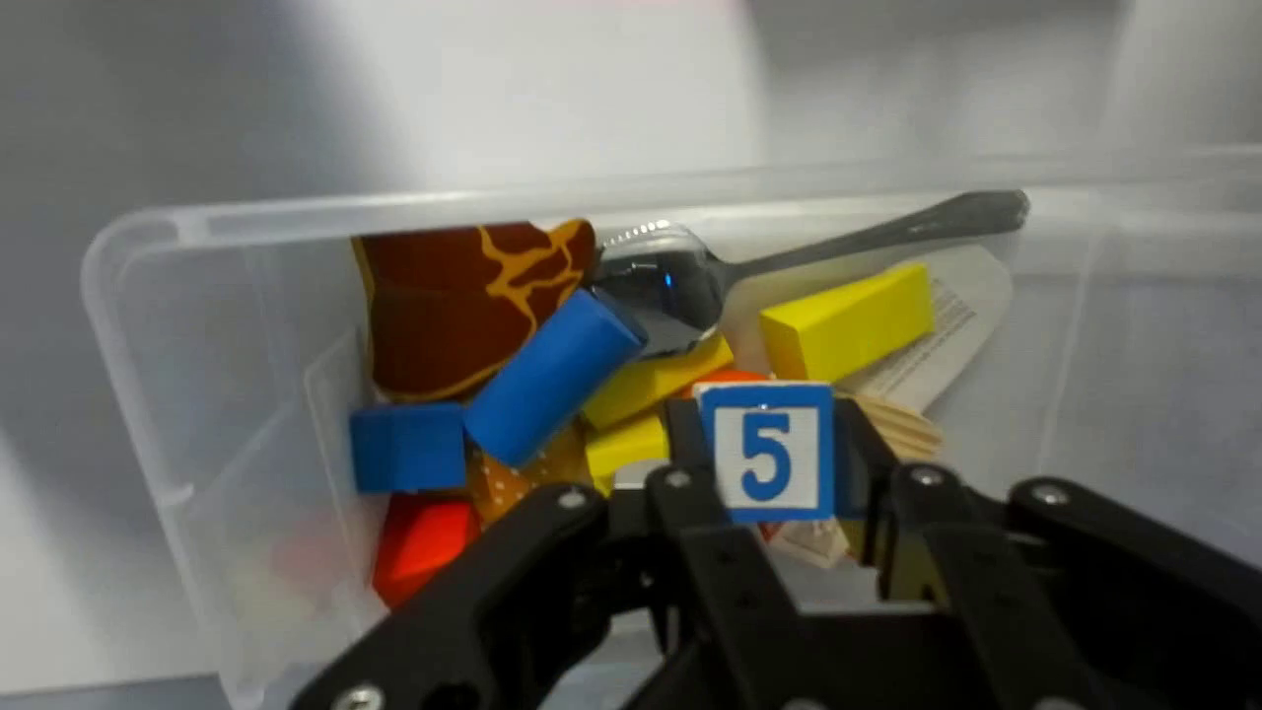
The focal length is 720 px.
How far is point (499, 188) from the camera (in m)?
0.254
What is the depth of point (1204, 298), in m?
0.309
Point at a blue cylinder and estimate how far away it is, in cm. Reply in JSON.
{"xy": [585, 343], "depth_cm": 22.9}
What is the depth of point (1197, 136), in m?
0.280
